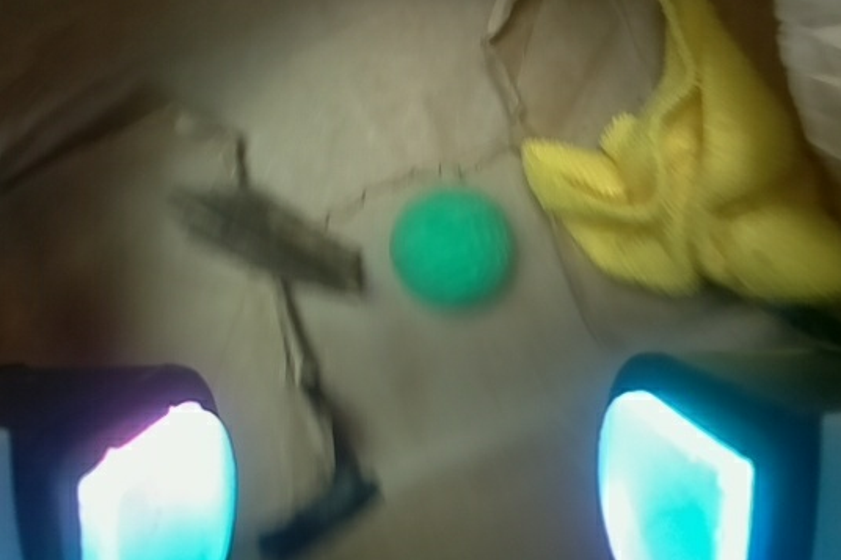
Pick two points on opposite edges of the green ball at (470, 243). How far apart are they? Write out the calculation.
Physical size: about 4.2 cm
Edges: (396, 268), (511, 230)
Apparent size = sqrt((511 - 396)^2 + (268 - 230)^2) = 121 px
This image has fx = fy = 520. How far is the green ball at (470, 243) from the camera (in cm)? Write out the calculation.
Depth = focal length * physical size / apparent size = 520 * 4.2 / 121 = 18.0 cm
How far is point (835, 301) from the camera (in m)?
0.125
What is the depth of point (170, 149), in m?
0.185
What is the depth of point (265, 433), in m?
0.184
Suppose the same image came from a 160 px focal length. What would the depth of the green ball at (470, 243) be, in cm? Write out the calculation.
Depth = focal length * physical size / apparent size = 160 * 4.2 / 121 = 5.6 cm
